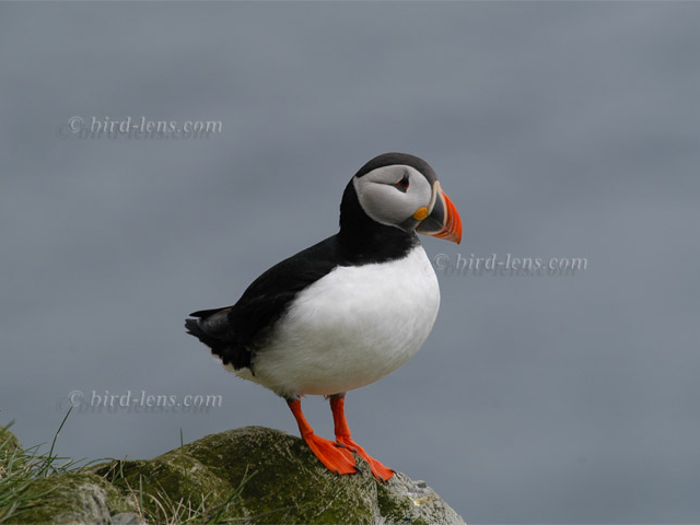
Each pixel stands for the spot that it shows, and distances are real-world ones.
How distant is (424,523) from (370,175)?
2.45 meters

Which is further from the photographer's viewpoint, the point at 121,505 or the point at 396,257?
the point at 396,257

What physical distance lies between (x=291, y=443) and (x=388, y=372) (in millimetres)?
859

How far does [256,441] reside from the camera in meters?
12.7

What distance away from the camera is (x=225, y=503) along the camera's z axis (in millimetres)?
11066

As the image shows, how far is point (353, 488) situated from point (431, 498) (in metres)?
0.91

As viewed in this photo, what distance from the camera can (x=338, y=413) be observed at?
13.8m

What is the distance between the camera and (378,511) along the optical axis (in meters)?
12.5

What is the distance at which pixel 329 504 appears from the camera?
12054 mm

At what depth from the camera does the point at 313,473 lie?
1243cm

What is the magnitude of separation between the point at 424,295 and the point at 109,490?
307 centimetres

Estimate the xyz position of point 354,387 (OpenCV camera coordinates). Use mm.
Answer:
(36, 906, 13040)

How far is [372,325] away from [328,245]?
1085mm

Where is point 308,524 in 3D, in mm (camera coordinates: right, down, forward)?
(-266, 1700, 11702)

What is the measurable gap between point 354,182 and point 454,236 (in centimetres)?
82

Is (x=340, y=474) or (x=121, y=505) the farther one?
(x=340, y=474)

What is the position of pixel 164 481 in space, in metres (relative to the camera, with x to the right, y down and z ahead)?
(-1.16, 1.38, 11.31)

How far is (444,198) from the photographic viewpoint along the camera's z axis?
12.7 meters

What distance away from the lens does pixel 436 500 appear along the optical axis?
43.1 ft

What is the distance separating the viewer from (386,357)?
40.6 ft

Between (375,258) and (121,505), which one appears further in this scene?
(375,258)
